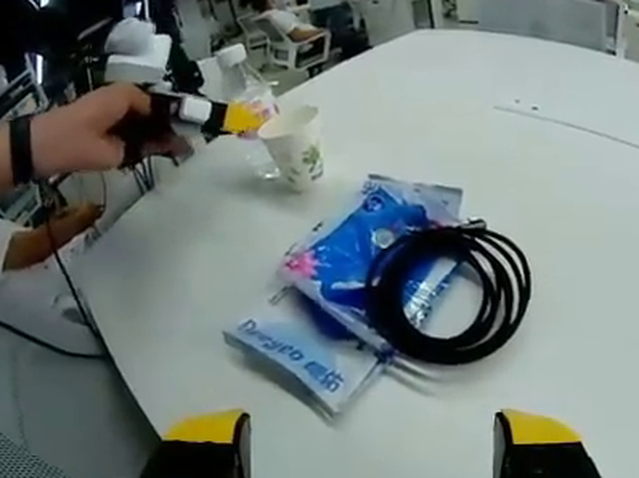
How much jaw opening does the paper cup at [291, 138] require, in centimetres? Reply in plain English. It measures about 5.2 centimeters.
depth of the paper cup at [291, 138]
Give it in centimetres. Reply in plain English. It's roughly 31.6 centimeters from the lens.
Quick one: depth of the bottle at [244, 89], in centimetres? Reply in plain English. Roughly 32.1 centimeters.
